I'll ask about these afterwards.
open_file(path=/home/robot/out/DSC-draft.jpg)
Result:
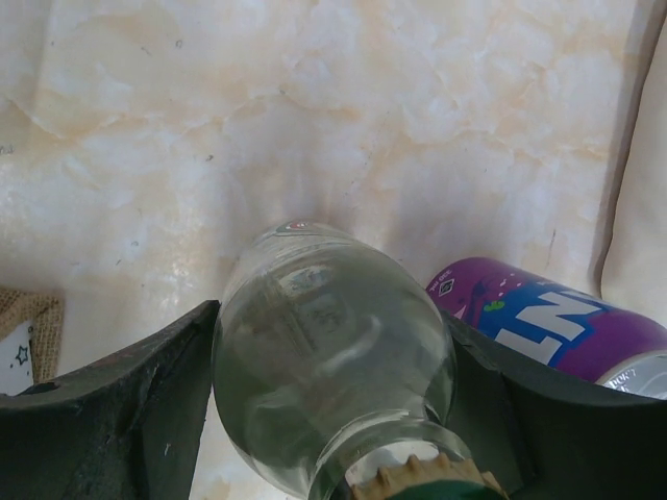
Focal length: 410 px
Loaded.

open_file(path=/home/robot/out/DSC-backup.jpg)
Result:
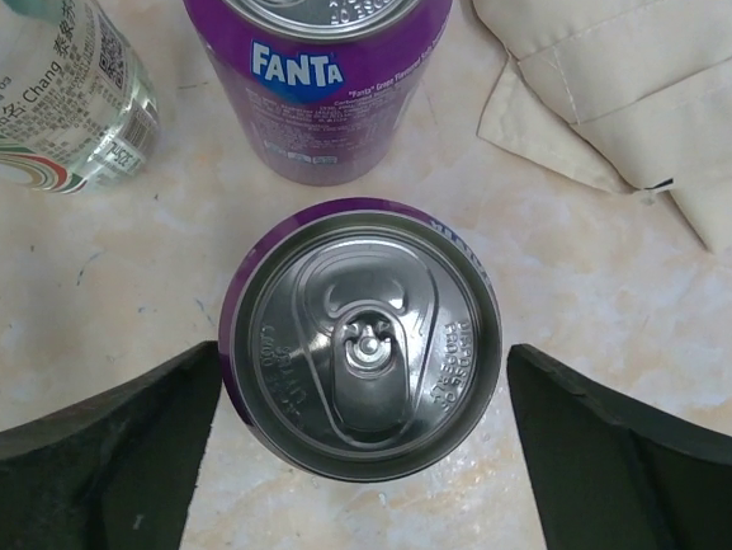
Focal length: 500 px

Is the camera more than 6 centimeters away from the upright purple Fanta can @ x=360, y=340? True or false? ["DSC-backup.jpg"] true
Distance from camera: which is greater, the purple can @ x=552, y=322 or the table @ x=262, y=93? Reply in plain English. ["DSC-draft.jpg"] That's the table.
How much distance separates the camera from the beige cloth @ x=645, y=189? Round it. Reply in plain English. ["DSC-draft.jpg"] I'd say 21 centimeters.
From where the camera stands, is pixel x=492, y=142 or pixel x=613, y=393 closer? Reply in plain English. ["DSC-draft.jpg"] pixel x=613, y=393
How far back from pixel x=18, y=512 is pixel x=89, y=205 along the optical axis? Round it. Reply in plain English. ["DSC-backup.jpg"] Estimated 14 centimeters.
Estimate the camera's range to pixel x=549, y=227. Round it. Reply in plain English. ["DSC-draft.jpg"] That's 23 centimeters.
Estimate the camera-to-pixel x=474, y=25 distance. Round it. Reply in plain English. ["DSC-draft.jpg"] About 20 centimeters.
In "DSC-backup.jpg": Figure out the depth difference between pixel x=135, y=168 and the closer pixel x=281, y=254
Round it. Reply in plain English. Around 9 centimeters, I think.
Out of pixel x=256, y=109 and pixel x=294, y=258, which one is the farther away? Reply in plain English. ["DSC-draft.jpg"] pixel x=256, y=109
